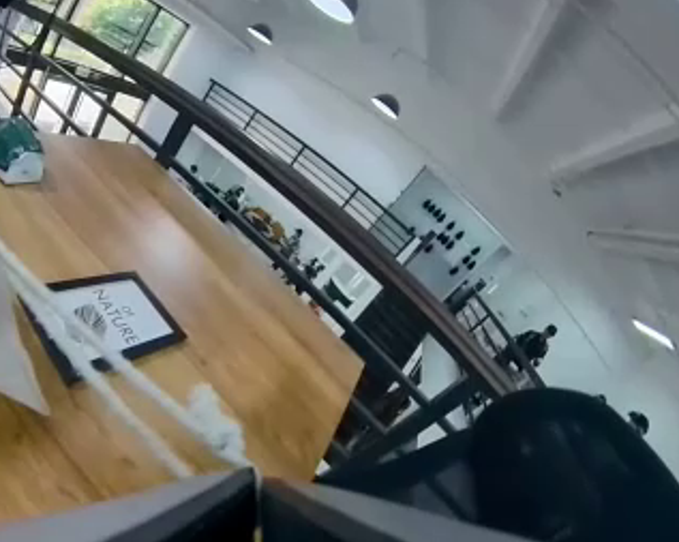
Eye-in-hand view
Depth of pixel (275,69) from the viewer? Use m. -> 6.730 metres
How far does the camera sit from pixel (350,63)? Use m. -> 6.207 metres
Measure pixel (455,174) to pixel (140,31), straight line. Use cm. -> 691.4 centimetres
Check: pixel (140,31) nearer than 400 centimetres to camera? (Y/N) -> N
